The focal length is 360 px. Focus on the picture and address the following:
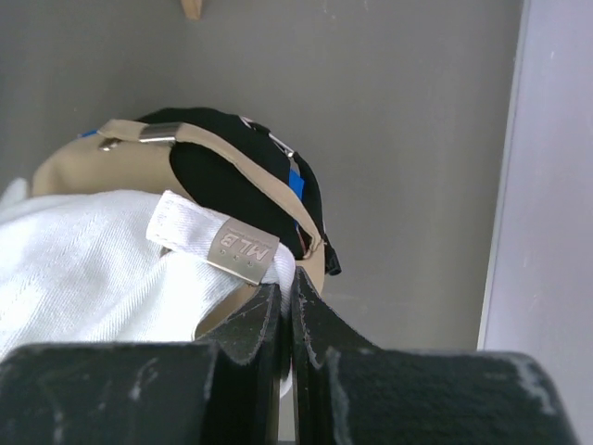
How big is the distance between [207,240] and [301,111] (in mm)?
327

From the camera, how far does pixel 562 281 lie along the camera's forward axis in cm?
39.6

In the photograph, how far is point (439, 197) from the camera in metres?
0.45

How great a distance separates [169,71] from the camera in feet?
1.32

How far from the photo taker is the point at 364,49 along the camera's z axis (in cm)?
43.4

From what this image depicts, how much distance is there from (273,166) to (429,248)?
30.6cm

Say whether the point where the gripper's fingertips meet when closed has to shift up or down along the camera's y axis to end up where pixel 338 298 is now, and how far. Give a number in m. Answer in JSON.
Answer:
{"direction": "down", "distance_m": 0.068}

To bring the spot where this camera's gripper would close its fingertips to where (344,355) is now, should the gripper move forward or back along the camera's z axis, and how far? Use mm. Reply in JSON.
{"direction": "back", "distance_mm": 116}

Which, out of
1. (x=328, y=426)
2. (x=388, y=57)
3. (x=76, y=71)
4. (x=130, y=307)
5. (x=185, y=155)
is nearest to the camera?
(x=328, y=426)

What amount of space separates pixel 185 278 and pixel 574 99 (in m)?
0.48

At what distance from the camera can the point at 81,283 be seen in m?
0.14

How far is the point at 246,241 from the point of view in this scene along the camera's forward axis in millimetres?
132

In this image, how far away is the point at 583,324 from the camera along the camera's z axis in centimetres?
36.7

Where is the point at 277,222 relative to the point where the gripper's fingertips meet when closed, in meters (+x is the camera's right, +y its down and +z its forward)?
(-0.007, -0.022, 0.048)

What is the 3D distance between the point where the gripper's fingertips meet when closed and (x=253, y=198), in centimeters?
6.0

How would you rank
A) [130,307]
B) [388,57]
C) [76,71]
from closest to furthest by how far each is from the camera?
[130,307]
[76,71]
[388,57]

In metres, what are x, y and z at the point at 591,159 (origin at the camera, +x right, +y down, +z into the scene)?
(0.313, -0.070, 0.380)

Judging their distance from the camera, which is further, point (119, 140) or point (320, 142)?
point (320, 142)

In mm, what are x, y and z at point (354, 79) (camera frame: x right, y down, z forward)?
(69, -175, 433)

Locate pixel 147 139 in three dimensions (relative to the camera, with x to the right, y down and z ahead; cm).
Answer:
(-7.7, -4.5, 18.8)

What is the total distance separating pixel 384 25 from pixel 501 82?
168mm

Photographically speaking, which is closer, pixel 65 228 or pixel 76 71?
pixel 65 228

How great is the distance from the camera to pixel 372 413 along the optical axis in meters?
0.03

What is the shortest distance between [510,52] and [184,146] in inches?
18.43

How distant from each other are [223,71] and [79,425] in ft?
1.42

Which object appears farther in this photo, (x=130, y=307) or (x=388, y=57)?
(x=388, y=57)

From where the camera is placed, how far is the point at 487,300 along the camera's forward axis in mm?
466
